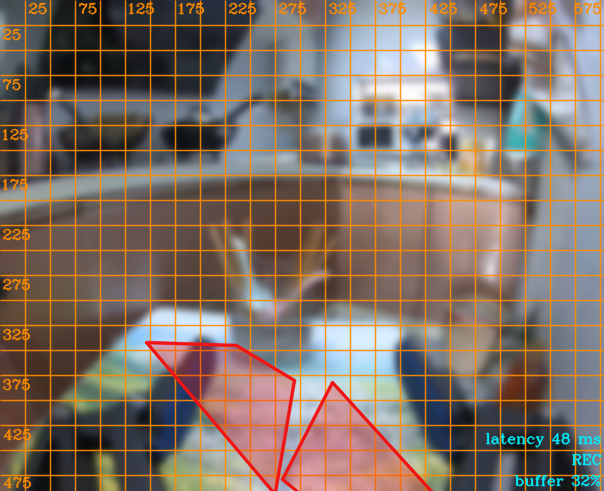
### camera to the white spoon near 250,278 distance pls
Roughly 19.5 in.

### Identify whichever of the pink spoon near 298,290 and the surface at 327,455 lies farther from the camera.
The pink spoon near 298,290.

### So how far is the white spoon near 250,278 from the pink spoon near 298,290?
Roughly 3.6 in.

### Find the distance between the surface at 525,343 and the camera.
Roughly 31.4 in.

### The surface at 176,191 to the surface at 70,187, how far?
Roughly 10.8 in.

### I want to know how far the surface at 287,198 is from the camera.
Roughly 41.2 in.

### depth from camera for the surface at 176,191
Roughly 25.9 in.

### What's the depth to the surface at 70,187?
Roughly 16.8 in.

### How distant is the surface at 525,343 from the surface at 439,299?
Roughly 18.7 in.

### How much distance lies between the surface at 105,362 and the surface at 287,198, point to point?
Roughly 31.5 in.

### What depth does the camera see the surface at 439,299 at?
Roughly 47.8 in.

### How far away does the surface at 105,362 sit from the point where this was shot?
Roughly 16.4 in.

